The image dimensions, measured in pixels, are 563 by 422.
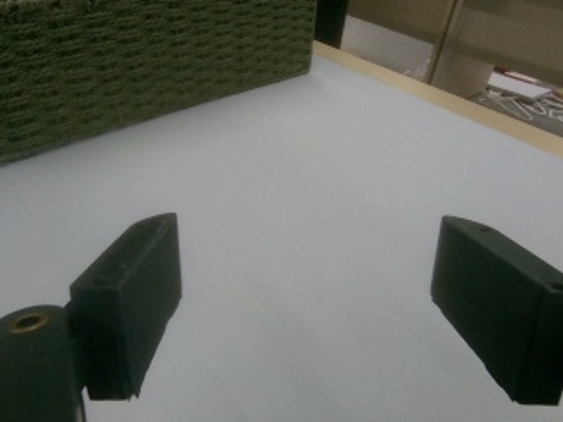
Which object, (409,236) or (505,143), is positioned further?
(505,143)

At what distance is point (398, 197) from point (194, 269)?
0.576ft

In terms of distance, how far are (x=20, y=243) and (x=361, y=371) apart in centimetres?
24.1

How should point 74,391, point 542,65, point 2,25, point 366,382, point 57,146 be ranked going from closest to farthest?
point 74,391 < point 366,382 < point 2,25 < point 57,146 < point 542,65

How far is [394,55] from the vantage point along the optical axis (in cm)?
212.6

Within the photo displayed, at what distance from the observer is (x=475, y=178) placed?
13.64 inches

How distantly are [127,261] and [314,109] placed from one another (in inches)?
15.01

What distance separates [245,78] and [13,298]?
32.6 cm

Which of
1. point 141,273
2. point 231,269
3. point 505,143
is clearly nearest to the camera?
point 141,273

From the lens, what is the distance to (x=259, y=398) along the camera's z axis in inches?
7.58

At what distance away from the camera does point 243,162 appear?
34.6 centimetres

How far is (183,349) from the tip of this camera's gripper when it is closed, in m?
0.13

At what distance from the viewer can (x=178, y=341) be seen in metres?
0.21

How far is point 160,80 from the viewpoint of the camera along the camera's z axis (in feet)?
1.25

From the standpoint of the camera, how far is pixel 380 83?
0.49m

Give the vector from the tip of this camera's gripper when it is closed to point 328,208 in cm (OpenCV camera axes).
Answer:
(3.1, -0.9, 19.2)

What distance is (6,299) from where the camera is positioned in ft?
0.74

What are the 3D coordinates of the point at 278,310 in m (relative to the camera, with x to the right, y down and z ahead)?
(-0.002, 0.060, 0.232)

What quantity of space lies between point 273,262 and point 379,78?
0.37 metres

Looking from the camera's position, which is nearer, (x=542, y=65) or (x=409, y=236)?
(x=409, y=236)

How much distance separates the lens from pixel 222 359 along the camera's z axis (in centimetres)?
20.7

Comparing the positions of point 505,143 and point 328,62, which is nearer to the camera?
point 505,143

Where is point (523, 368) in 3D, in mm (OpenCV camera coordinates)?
(46, 30, 74)

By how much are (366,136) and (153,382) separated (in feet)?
0.98

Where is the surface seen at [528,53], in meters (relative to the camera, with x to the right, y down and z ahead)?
(0.915, -0.584, 1.428)

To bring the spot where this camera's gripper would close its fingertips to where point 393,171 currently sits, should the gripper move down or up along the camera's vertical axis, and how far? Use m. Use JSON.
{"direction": "up", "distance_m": 0.042}

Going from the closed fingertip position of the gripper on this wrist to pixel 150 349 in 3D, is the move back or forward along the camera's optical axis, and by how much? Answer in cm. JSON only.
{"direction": "back", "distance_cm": 3.1}
